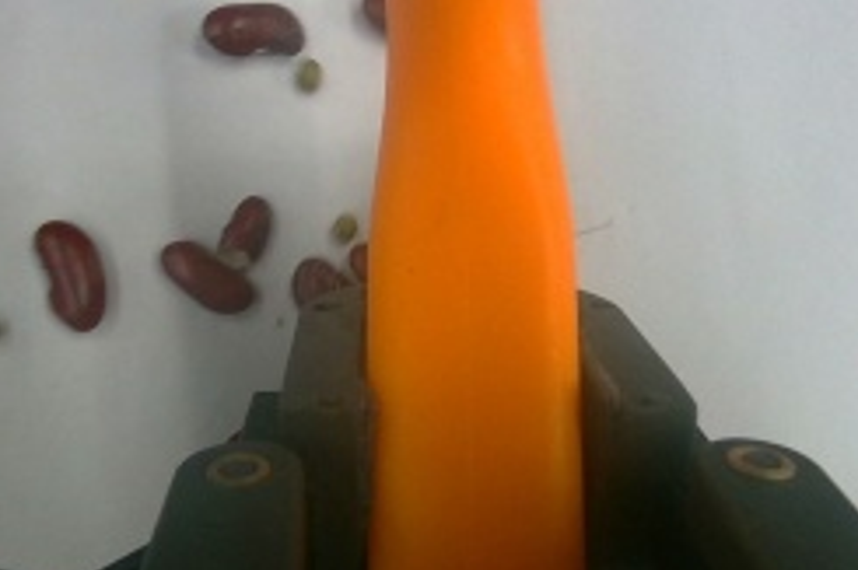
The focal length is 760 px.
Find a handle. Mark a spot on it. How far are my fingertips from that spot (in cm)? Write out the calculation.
Where the fingertips would meet: at (458, 404), depth ≈ 11.2 cm
Handle: at (471, 204), depth ≈ 7.2 cm
Ahead = object depth - fingertip depth = 7.2 - 11.2 = -4.0 cm
Right of the fingertips ≈ -0.2 cm
Down from the fingertips ≈ -2.1 cm
Straight-line distance = sqrt(ahead^2 + right^2 + down^2) = sqrt((-4.0)^2 + (-0.2)^2 + (-2.1)^2) = 4.5 cm
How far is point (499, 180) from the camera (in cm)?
7.2
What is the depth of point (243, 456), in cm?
7.2
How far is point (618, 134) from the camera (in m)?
0.154
